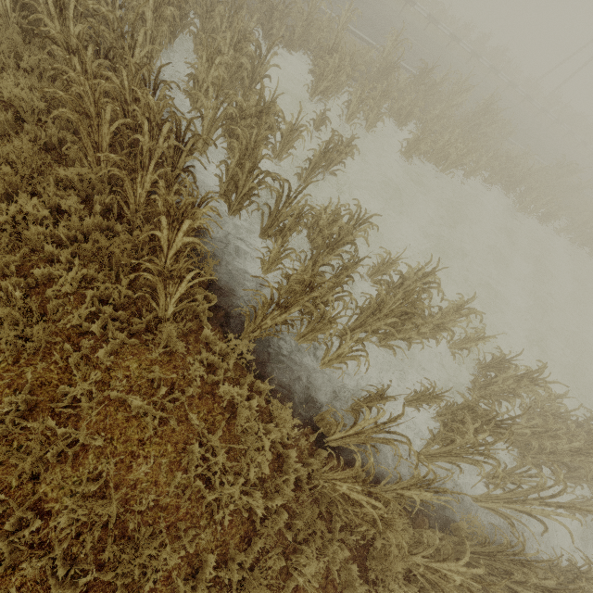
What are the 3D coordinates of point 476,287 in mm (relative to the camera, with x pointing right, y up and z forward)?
(6472, 316, 10648)

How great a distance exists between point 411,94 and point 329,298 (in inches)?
435

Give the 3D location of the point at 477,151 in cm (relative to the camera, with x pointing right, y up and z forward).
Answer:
(782, 626, 1280)

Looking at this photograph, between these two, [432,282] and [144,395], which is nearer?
[144,395]

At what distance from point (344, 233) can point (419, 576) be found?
599cm

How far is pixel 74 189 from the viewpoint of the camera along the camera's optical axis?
497 centimetres

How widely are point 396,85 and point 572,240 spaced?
12.6m

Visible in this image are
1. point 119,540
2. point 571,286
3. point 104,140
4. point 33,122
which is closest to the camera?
point 119,540

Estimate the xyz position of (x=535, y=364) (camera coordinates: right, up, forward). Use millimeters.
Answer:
(8254, -2356, 10258)

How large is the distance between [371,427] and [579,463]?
5603 mm

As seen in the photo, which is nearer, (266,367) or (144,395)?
(144,395)

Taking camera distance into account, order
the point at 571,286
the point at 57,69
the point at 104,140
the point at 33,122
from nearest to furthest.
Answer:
the point at 104,140 → the point at 33,122 → the point at 57,69 → the point at 571,286

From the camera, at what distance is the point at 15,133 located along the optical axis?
4910 millimetres

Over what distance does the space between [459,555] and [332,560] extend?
8.31ft

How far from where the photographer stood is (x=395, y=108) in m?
11.6

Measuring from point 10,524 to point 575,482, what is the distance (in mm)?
10498

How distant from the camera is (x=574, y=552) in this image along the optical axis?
6840 millimetres

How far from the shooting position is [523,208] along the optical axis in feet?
45.5

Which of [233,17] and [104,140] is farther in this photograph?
[233,17]

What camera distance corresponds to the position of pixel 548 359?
10805mm

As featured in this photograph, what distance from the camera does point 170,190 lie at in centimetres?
493

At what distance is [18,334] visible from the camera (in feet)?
12.4

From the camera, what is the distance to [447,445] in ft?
17.8
